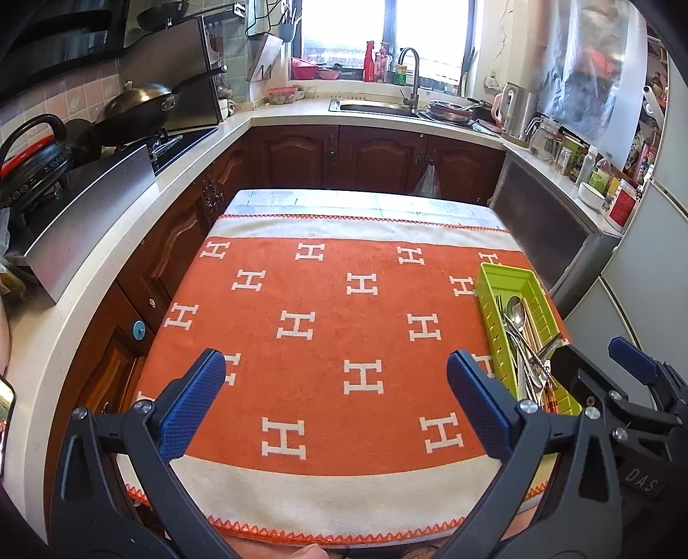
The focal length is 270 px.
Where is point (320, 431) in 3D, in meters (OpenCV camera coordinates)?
(-0.018, 0.175, 0.249)

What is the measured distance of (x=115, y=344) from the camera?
0.318 meters

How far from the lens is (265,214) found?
0.536m

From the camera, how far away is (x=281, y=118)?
35.61 inches

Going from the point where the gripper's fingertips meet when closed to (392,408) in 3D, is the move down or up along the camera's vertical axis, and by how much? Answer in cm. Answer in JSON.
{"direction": "down", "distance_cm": 12.4}

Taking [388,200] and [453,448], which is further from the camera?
[388,200]

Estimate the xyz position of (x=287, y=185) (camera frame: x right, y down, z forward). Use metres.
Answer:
(-0.217, -0.372, 1.109)

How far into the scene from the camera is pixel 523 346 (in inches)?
12.13

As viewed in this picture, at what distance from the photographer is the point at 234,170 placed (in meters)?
0.842

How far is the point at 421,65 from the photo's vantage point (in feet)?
4.015

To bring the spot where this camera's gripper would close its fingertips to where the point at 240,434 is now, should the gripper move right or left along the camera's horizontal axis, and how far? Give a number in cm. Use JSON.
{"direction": "left", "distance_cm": 10.5}

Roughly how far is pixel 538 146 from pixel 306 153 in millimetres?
1069

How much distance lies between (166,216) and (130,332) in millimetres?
250

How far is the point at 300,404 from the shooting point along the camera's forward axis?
271 millimetres

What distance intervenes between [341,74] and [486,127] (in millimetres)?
892

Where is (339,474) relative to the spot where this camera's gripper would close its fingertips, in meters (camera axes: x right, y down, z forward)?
(0.004, 0.175, 0.084)

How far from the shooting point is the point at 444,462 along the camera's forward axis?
219 millimetres

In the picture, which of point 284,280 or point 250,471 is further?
point 284,280

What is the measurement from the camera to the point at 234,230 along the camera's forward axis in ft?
1.627

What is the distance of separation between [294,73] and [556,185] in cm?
143.2

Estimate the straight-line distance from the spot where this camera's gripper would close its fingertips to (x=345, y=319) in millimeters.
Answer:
234

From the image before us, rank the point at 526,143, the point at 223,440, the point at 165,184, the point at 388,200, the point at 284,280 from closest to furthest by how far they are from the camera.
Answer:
the point at 223,440 → the point at 284,280 → the point at 165,184 → the point at 388,200 → the point at 526,143

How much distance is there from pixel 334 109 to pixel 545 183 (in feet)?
2.947

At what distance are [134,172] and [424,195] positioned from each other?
1065mm

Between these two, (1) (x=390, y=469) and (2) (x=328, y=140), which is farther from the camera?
(2) (x=328, y=140)

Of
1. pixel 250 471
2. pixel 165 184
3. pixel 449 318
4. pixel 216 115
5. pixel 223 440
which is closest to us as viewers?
pixel 250 471

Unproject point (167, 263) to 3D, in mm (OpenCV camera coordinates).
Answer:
(-373, -17, 500)
